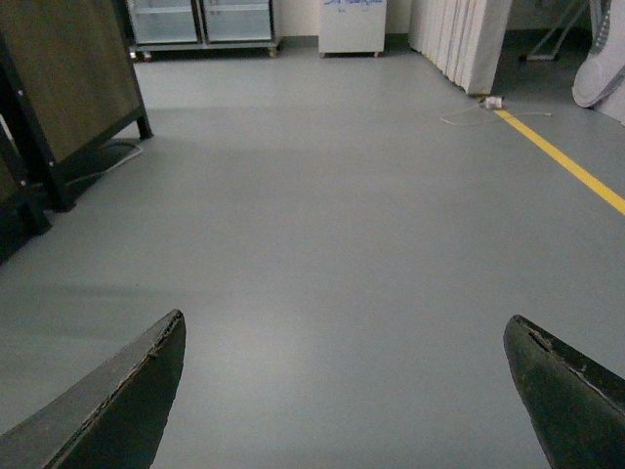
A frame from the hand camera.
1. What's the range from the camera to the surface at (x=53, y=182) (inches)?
46.0 in.
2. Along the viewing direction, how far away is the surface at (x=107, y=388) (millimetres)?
70 mm.
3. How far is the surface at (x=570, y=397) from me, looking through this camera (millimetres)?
77 mm.
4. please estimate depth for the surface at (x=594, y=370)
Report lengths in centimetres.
7.6 cm.
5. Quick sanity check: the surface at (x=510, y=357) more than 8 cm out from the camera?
Yes.
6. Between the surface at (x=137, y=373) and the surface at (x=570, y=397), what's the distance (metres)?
0.086 m.
